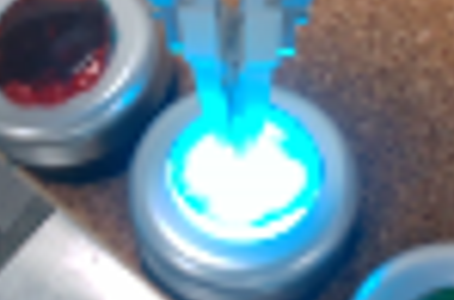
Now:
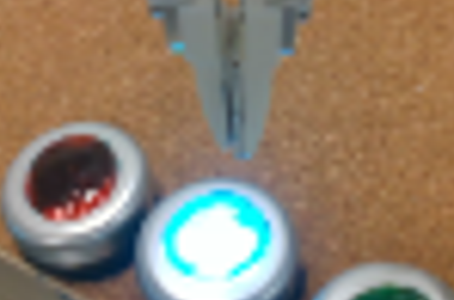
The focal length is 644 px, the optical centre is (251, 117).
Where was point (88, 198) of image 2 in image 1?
[71, 77]
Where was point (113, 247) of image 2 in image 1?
[103, 148]
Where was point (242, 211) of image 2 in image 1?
[285, 130]
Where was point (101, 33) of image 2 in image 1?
out of view
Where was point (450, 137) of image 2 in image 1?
out of view
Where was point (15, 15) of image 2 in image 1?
out of view
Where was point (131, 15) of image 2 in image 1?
out of view
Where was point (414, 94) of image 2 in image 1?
out of view
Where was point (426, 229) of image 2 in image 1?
out of view
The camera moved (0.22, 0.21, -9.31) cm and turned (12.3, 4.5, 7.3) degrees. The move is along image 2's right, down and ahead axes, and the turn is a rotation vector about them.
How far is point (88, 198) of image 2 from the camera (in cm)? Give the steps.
Match in image 1: (71, 77)
Lens distortion: small
Corrected for the turn = (71, 77) rotated by (-12.3, -4.5, -7.3) degrees = (17, 244)
Shift in x = 17 - 88 = -71 px
Pixels from centre = 17 - 251 = -234 px
Depth = (focal length * move right - pixels from centre * move ahead) / shift = (644 * 0.22 - (-234) * (-9.31)) / (-71) = (141.68 - 2178.54) / (-71) = -2036.86 / (-71) = 28.7 cm
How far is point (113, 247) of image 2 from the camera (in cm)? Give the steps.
Match in image 1: (103, 148)
Lens distortion: small
Corrected for the turn = (103, 148) rotated by (-12.3, -4.5, -7.3) degrees = (56, 316)
Shift in y = 316 - 247 = 69 px
Pixels from centre = 316 - 117 = 199 px
Depth = (focal length * move down - pixels from centre * move ahead) / shift = (644 * 0.21 - 199 * (-9.31)) / 69 = (135.24 - (-1852.69)) / 69 = 1987.93 / 69 = 28.8 cm
